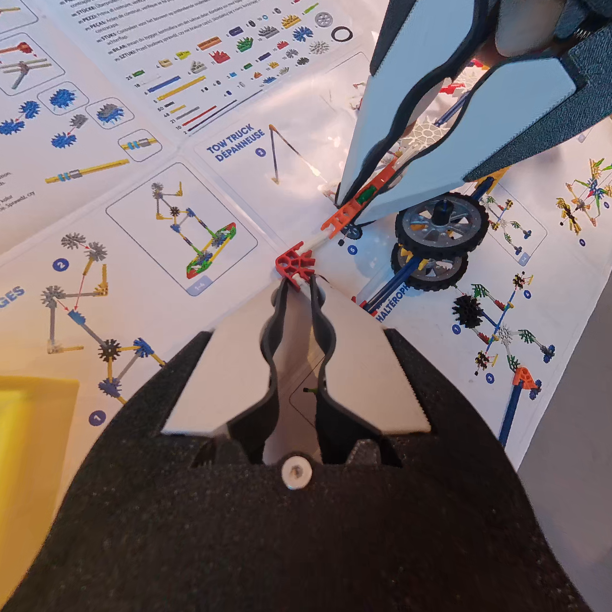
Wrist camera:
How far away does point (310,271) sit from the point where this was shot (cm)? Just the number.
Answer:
15.6
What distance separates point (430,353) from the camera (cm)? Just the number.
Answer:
17.1
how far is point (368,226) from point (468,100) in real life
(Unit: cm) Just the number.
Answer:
8.3
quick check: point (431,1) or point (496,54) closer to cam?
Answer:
point (431,1)
